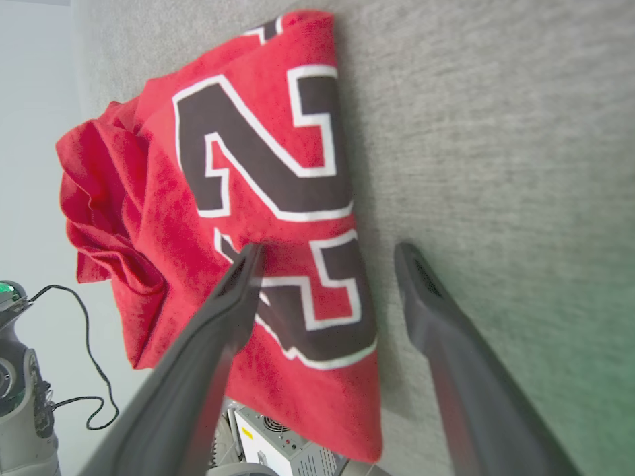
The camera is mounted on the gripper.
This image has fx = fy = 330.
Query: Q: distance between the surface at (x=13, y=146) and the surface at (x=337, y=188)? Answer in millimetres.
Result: about 895 millimeters
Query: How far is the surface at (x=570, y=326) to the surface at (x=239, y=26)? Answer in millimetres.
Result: about 153 millimeters
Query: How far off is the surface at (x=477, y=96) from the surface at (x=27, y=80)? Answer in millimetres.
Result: about 938 millimeters
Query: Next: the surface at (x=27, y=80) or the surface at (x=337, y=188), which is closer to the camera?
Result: the surface at (x=337, y=188)
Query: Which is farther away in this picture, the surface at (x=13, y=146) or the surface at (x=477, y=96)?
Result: the surface at (x=13, y=146)
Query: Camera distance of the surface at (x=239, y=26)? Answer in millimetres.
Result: about 133 millimeters
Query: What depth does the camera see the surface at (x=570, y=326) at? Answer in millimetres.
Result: about 73 millimeters
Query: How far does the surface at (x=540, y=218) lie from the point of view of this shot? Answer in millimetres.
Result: about 70 millimeters
